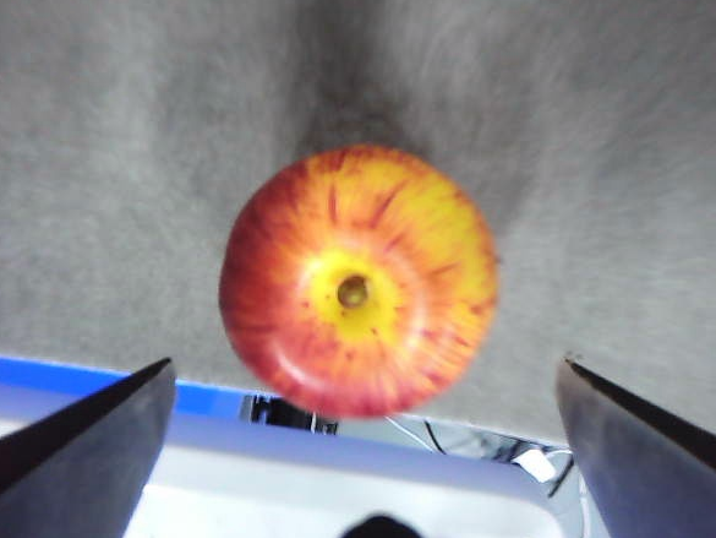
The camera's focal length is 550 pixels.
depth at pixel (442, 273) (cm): 12.9
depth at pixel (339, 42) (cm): 17.2
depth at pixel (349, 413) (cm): 14.2
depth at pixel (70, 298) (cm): 20.6
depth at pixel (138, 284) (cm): 20.3
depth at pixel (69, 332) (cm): 21.1
